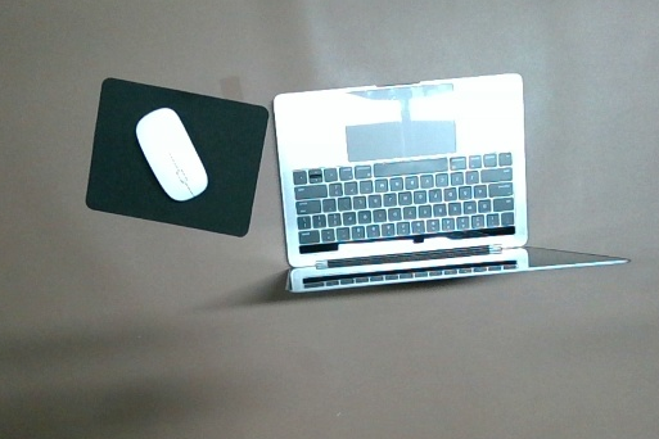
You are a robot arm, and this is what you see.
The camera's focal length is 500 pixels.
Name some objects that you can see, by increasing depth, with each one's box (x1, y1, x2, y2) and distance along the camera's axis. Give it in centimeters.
white computer mouse: [136, 108, 208, 202]; 59.1 cm
black mouse pad: [86, 78, 268, 236]; 61.2 cm
silver laptop: [274, 74, 627, 291]; 61.2 cm

